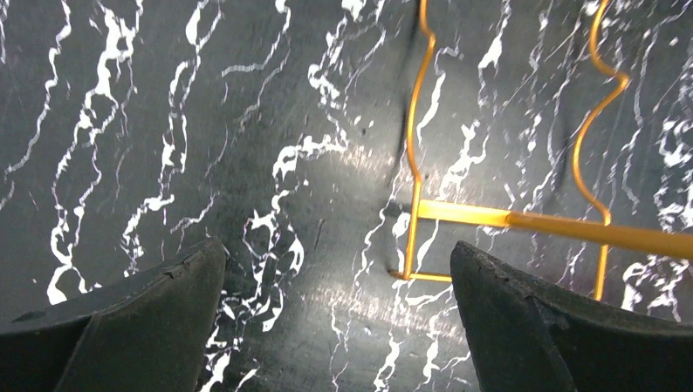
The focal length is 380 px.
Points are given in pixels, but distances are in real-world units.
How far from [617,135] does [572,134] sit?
43mm

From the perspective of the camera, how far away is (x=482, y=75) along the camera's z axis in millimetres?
317

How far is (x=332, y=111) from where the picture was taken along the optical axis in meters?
0.303

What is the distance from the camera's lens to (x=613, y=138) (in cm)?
33.0

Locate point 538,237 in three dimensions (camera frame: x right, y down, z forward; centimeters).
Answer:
(16.5, 3.6, 32.4)

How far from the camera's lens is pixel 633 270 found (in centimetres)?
33.4

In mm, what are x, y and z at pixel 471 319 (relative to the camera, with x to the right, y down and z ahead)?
(42, 41, 125)

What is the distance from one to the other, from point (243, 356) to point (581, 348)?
28.0 cm

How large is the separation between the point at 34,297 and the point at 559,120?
0.446 meters

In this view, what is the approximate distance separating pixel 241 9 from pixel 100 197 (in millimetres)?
182

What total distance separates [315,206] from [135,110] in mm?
157

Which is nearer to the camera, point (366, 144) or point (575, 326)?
point (575, 326)

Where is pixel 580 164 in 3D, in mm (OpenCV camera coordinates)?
(203, -27, 327)

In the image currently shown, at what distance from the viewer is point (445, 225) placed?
0.315m

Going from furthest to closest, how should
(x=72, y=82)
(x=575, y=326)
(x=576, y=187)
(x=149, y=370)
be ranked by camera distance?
(x=576, y=187)
(x=72, y=82)
(x=149, y=370)
(x=575, y=326)

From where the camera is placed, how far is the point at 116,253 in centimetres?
28.6

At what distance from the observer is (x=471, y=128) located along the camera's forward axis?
316 mm

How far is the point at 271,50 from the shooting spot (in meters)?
0.298

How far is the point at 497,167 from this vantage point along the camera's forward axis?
31.9cm

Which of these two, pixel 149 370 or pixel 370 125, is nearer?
pixel 149 370

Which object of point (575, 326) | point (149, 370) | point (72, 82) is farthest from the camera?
point (72, 82)

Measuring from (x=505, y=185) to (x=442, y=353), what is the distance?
0.496 ft

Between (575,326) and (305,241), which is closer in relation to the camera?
(575,326)
